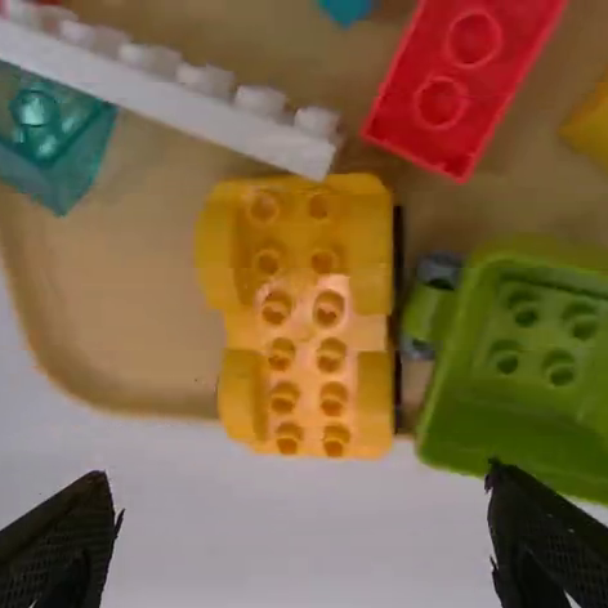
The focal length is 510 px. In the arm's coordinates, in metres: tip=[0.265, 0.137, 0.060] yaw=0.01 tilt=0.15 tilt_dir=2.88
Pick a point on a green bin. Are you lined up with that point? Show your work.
Green bin: pixel (548, 387)
Where the gripper would land: (331, 345)
Error right in the picture ≈ 0.062 m
Error up in the picture ≈ -0.008 m
Picture right, in the arm's axes = (cos(yaw), sin(yaw)) = (cos(0.01), sin(0.01)) = (1.000, 0.010)
Picture up, in the arm's axes = (-sin(yaw), cos(yaw)) = (-0.010, 1.000)
Move = error right × picture right + error up × picture up = 0.062 × (1.000, 0.010) + (-0.008) × (-0.010, 1.000) = (0.062, -0.007) m
Goal = tip + move = (0.265, 0.137) + (0.062, -0.007) = (0.327, 0.130) m
Length of the move = √(0.062² + (-0.007)²) = 0.062 m
Lined up (within 0.02 m)? 0.062 ≥ 0.02, so no
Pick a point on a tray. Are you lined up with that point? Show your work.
Tray: pixel (134, 309)
Where the gripper would land: (331, 345)
Error right in the picture ≈ -0.078 m
Error up in the picture ≈ -0.006 m (measured in the arm's xy plane; from this camera angle, the point appears above the landing spot)
Picture right, in the arm's axes = (cos(yaw), sin(yaw)) = (cos(0.01), sin(0.01)) = (1.000, 0.010)
Picture up, in the arm's axes = (-sin(yaw), cos(yaw)) = (-0.010, 1.000)
Move = error right × picture right + error up × picture up = -0.078 × (1.000, 0.010) + (-0.006) × (-0.010, 1.000) = (-0.078, -0.007) m
Goal = tip + move = (0.265, 0.137) + (-0.078, -0.007) = (0.187, 0.130) m
Length of the move = √((-0.078)² + (-0.007)²) = 0.078 m
Lined up (within 0.02 m)? 0.078 ≥ 0.02, so no
